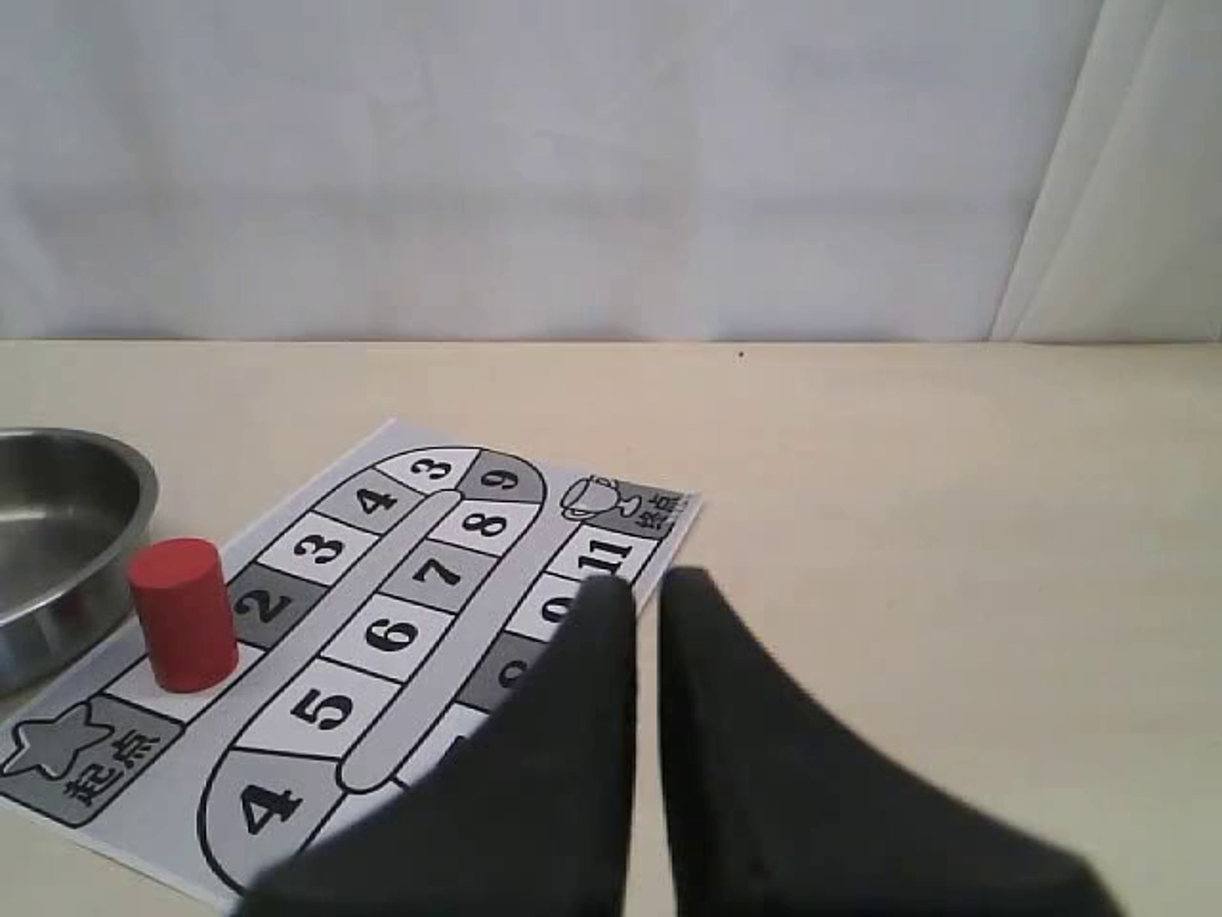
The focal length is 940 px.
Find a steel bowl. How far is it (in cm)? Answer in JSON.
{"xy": [79, 491], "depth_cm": 49.2}
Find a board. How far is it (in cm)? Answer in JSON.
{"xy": [405, 587], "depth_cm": 45.5}
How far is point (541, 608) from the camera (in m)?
0.443
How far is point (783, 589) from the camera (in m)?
0.459
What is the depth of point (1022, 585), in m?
0.466
